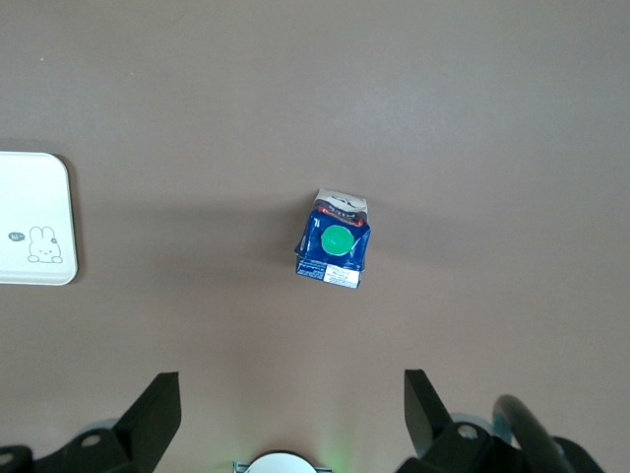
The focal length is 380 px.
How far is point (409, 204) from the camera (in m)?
0.60
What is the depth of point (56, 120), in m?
0.59
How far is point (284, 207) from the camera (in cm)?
61.2
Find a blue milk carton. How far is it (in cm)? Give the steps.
Position in the image: (331, 248)
Opposite edges: (305, 229), (366, 245)
Span in the image = sqrt((366 - 305)^2 + (245 - 229)^2) = 63 px
Physical span ≈ 7.0 cm
Distance = focal length * physical span / span in the image = 380 * 7.0 / 63 = 42.2 cm
